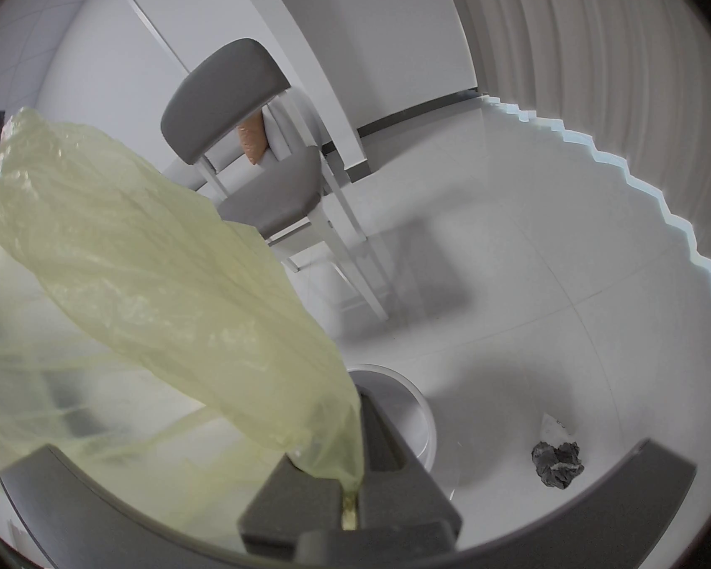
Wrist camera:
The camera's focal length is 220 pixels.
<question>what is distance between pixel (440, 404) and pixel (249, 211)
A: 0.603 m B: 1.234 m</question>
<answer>A</answer>
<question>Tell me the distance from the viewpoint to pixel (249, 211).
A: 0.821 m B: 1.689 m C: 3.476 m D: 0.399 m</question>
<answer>D</answer>
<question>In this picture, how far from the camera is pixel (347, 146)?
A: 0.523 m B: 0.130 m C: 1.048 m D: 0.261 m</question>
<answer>C</answer>
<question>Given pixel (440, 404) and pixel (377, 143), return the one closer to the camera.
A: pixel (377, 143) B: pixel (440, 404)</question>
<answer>B</answer>
